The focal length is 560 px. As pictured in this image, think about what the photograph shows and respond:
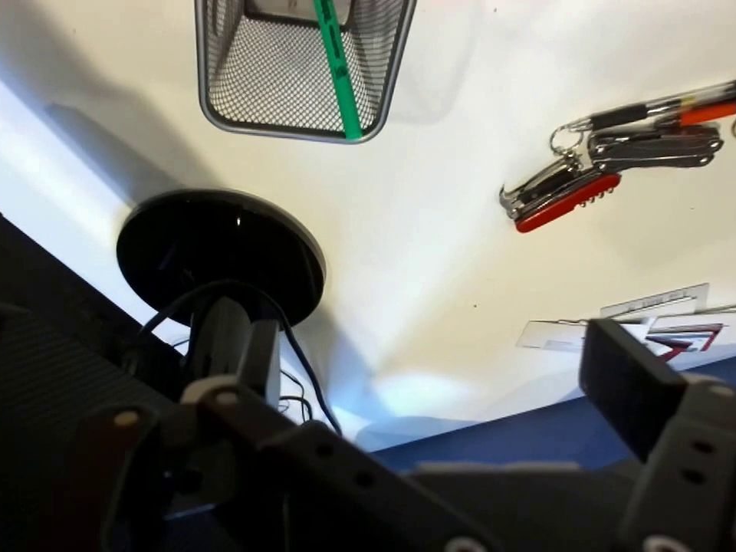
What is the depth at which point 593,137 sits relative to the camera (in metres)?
0.45

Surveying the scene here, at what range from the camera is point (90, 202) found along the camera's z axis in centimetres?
46.6

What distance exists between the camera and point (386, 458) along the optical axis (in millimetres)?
843

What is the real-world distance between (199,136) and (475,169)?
22.2 centimetres

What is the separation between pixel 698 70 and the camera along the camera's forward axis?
1.372 feet

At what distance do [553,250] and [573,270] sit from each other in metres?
0.04

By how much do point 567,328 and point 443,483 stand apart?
0.58 meters

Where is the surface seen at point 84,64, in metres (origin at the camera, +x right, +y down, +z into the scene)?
(-0.198, -0.148, 0.380)

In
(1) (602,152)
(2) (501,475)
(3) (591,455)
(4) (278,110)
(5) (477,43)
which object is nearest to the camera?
(2) (501,475)

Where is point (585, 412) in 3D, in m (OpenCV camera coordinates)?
(0.276, 0.175, 0.742)

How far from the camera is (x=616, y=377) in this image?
0.15m

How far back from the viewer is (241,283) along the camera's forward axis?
1.598 ft

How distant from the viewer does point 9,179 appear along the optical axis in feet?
1.46

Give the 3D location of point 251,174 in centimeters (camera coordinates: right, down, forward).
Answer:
(-9.5, -8.3, 45.4)

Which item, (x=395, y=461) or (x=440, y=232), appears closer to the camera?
(x=440, y=232)

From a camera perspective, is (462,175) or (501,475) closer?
(501,475)

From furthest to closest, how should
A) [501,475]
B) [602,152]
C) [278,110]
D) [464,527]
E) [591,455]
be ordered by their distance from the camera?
[591,455] > [602,152] > [278,110] > [501,475] > [464,527]

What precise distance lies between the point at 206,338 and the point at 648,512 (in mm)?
417

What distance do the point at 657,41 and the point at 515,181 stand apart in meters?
0.14

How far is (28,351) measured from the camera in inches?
11.50

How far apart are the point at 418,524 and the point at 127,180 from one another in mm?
445

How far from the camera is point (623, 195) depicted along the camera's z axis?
49.6 cm

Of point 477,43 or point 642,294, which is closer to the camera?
point 477,43
